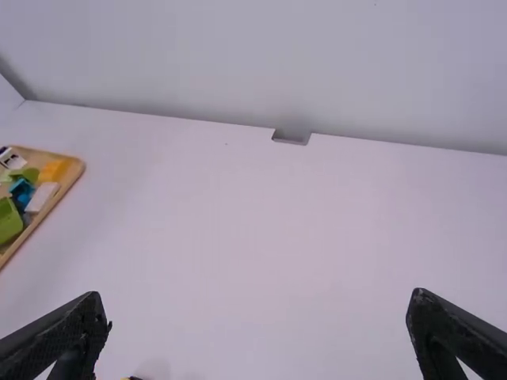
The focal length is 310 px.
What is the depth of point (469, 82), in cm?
40.0
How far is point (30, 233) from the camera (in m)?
0.521
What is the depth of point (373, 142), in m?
0.499
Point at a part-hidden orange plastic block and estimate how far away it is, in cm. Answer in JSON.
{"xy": [51, 173], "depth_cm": 58.0}
